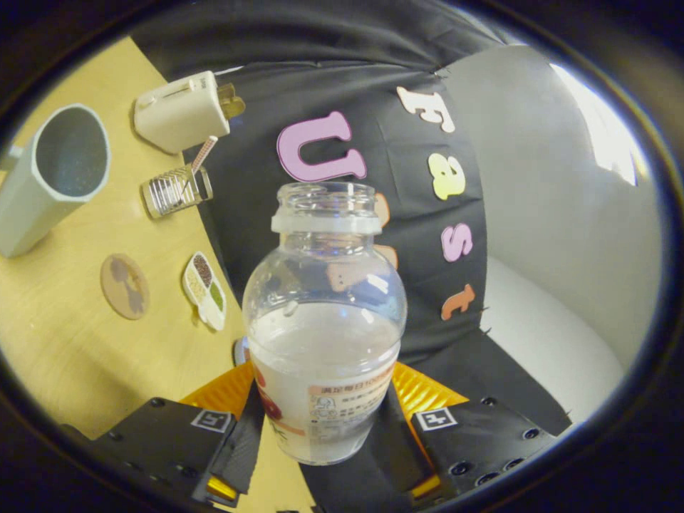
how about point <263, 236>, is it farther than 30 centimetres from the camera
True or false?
True
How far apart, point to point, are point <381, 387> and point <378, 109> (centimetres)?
104.8 centimetres
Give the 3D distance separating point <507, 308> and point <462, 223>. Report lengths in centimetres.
89.7 centimetres
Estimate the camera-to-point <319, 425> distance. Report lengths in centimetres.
7.6 centimetres
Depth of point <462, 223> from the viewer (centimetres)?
108.5 centimetres
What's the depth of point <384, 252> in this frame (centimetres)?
90.0 centimetres
